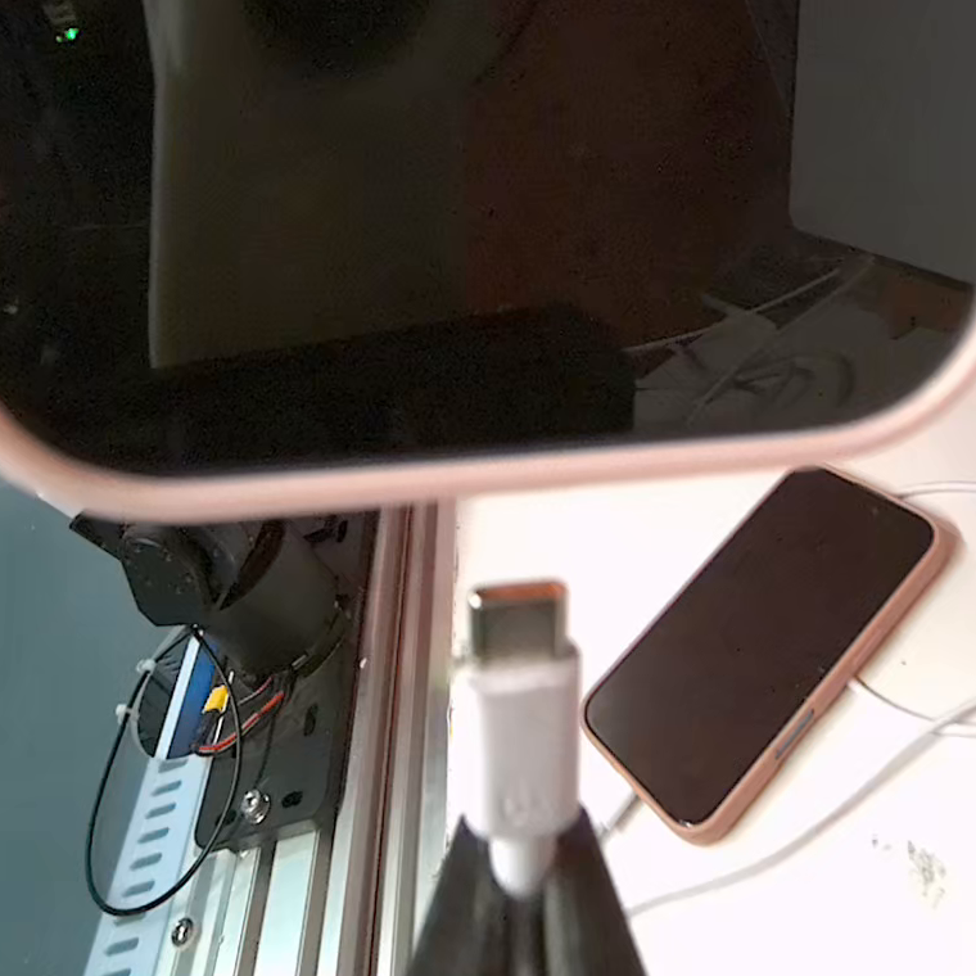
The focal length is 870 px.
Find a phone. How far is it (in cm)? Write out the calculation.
Pixel: (763, 637)
Edge pixels: (636, 789), (879, 493)
Apparent span = √((879 - 636)² + (789 - 493)²) = 383 px
Physical span ≈ 14.7 cm
Distance = focal length × physical span / apparent span = 870 × 14.7 / 383 = 33.4 cm
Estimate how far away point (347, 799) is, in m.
0.377
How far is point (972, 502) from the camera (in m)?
0.350
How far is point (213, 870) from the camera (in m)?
0.378
